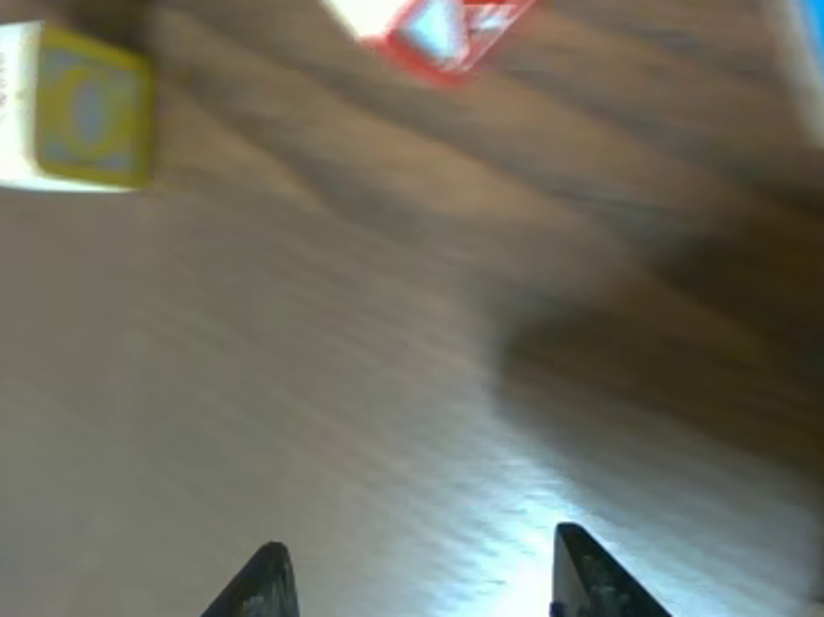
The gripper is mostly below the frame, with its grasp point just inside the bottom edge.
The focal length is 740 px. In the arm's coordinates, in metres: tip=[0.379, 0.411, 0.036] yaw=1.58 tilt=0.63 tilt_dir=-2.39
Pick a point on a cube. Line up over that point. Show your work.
Cube: at (37, 96)
Spot straight below the gripper: (504, 528)
Gap right in the picture ~ -0.083 m
Gap up in the picture ~ 0.081 m
Picture right, in the arm's axes = (cos(yaw), sin(yaw)) = (cos(1.58), sin(1.58)) = (-0.009, 1.000)
Picture up, in the arm's axes = (-sin(yaw), cos(yaw)) = (-1.000, -0.009)
Move = gap right * picture right + gap up * picture up = -0.083 * (-0.009, 1.000) + 0.081 * (-1.000, -0.009) = (-0.080, -0.084) m
New position = tip + move = (0.379, 0.411) + (-0.080, -0.084) = (0.299, 0.327) m
Length of the move = sqrt((-0.080)**2 + (-0.084)**2) = 0.116 m
Lined up to begin with (within 0.02 m)? 0.116 >= 0.02, so no
